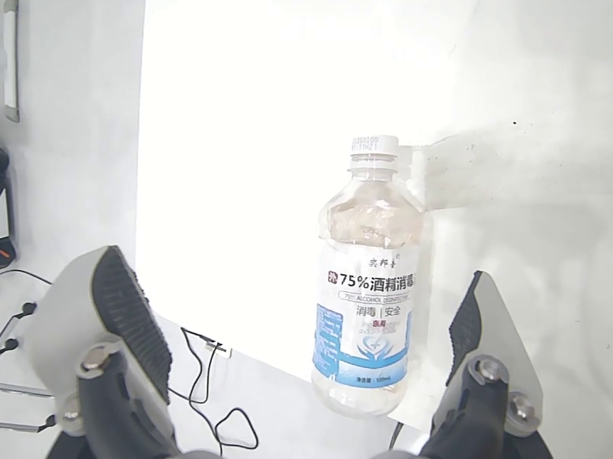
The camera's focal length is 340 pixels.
the bottle at [369, 229] len (centimetres) ... 17.4
the bottle at [369, 229] depth (from camera) (centimetres) ... 19.7
the label at [366, 286]_width (centimetres) ... 6.0
